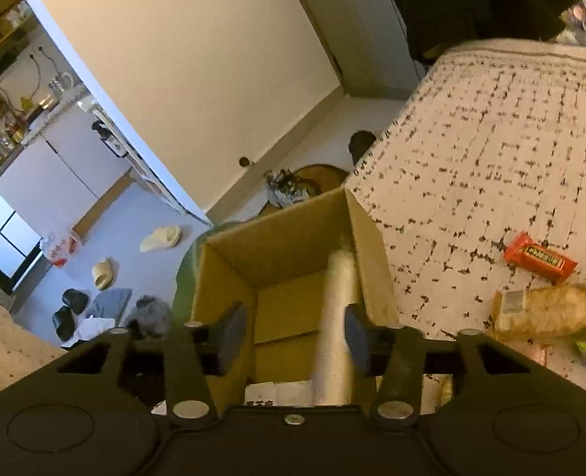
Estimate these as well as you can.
Let me know the depth of the point at <583, 211>. Answer in cm. Format: JSON
Answer: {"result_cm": 24.0}
What's the depth to the point at <78, 320>? Answer in cm. Format: JSON
Answer: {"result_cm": 135.9}
quick check: the point at <289, 30> or the point at <204, 10> closer to cam? Format: JSON
Answer: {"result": "point at <204, 10>"}
What's the camera-distance offset of the point at <272, 89> beyond the point at <222, 35>? Answer in cm. Format: JSON
Answer: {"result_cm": 21.0}
Report the depth value at the point at <162, 122>. Answer in cm. Format: JSON
Answer: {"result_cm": 108.2}
how far apart the point at <162, 122> and the point at <583, 211>
Answer in cm. Format: JSON
Answer: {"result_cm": 116.6}
